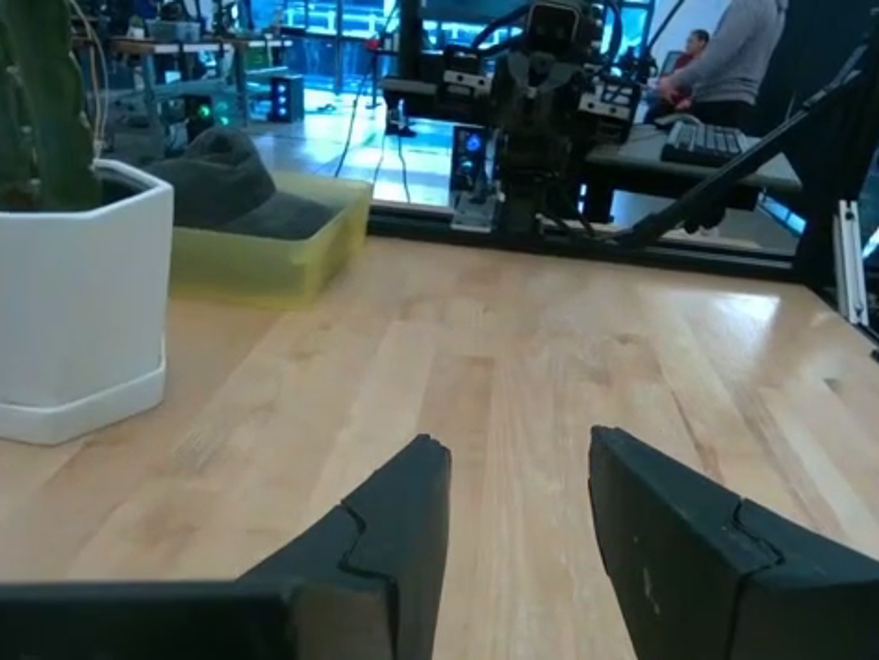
The white pot seen at (39, 284) lies ahead of the gripper tips, along the gripper axis, by 202mm.
Aligning the TCP with the white pot seen at (39, 284) requires a shift to the left.
